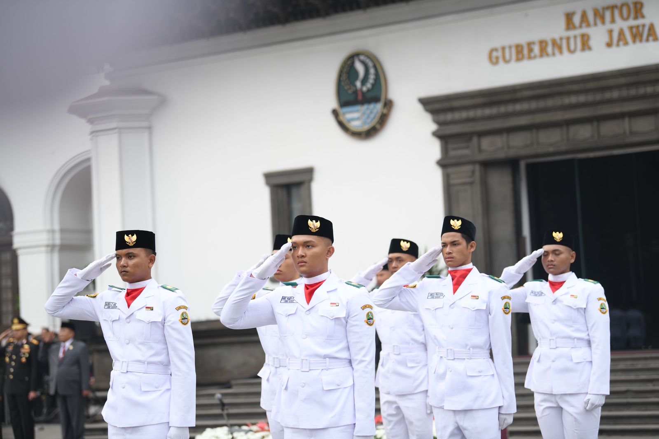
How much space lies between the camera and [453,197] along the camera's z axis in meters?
25.1

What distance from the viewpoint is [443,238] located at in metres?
11.6

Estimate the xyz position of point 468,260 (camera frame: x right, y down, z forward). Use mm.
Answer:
(951, 282, 11625)

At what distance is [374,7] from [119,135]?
5591mm

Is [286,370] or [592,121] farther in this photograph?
[592,121]

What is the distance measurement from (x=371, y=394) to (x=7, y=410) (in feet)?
80.7

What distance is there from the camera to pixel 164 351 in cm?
1037

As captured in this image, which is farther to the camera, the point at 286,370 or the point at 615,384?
the point at 615,384

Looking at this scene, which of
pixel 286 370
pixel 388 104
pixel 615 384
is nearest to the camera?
pixel 286 370

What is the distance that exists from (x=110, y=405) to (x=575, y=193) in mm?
16746

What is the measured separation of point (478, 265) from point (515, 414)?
4518mm

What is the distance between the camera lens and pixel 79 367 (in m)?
24.2

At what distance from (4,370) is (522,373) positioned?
11192 mm

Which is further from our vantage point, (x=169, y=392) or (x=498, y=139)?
(x=498, y=139)

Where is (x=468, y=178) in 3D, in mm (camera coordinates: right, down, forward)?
(2025, -599, 24891)

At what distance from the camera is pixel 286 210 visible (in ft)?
92.5

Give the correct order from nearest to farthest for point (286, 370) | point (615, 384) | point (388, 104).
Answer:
point (286, 370), point (615, 384), point (388, 104)

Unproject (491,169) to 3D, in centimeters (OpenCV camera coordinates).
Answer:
(237, -73, 2494)

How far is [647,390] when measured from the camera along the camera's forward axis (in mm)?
20797

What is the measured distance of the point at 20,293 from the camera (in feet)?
113

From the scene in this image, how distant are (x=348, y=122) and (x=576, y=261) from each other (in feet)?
13.9

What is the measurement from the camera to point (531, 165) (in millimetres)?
25703

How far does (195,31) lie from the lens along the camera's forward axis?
28.9 metres
